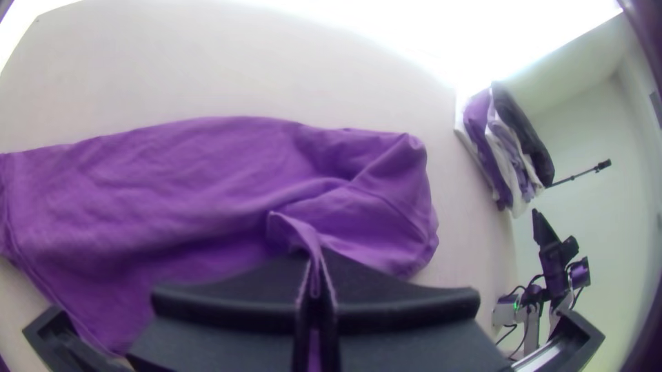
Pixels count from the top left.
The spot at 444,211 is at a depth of 35.4 centimeters.
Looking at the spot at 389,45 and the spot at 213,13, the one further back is the spot at 389,45.
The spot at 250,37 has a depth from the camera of 25.8 centimeters.
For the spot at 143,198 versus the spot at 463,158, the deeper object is the spot at 463,158.
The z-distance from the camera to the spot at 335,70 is 31.7 centimeters.
